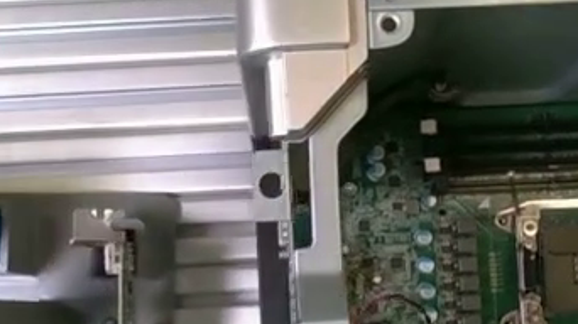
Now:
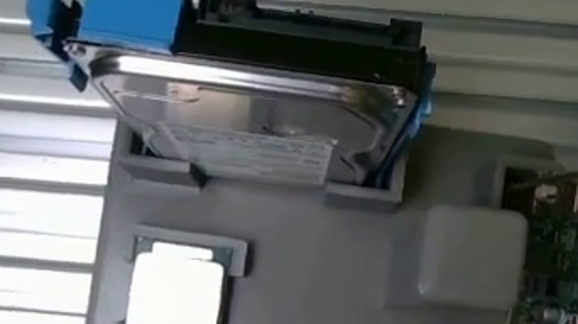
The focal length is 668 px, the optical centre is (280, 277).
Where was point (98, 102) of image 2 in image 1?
out of view
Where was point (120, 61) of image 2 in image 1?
out of view
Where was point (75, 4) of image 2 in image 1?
out of view
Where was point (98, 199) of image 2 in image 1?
out of view
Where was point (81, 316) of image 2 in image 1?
out of view
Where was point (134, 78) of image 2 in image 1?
out of view
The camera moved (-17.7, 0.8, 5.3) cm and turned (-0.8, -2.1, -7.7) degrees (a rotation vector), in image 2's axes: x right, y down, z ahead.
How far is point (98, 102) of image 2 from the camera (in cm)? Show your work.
Same point in image 1: out of view, so can't triangulate
Estimated depth ≈ 34.1 cm
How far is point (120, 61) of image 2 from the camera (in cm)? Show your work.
Same point in image 1: out of view, so can't triangulate
Estimated depth ≈ 18.5 cm
